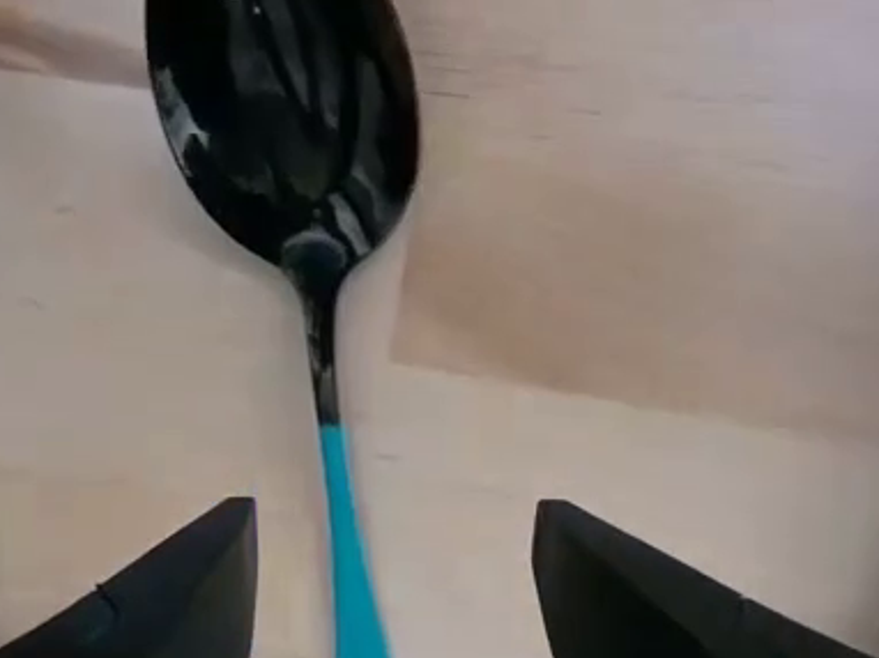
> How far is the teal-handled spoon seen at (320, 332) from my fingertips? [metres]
Approximately 0.051 metres.
